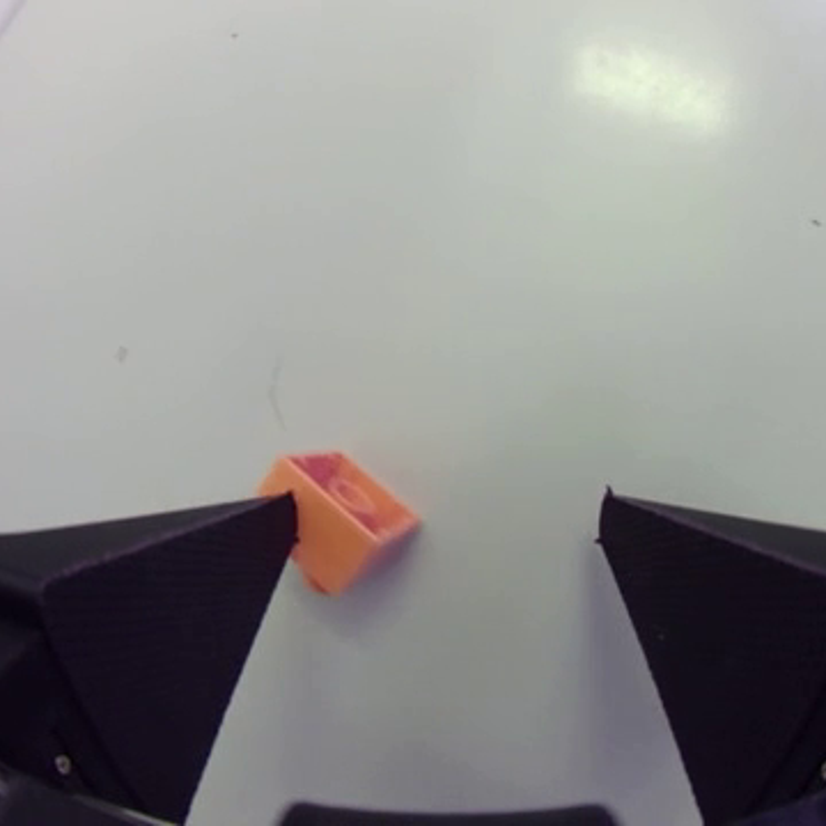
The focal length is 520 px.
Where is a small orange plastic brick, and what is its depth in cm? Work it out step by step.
Location: (359, 517)
Edge pixels: (283, 458), (370, 559)
Apparent size = √((370 - 283)² + (559 - 458)²) = 133 px
True size ≈ 3.0 cm
Depth = focal length × true size / apparent size = 520 × 3.0 / 133 = 11.7 cm
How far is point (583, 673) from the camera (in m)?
0.124
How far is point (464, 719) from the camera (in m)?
0.131
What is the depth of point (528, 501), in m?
0.133
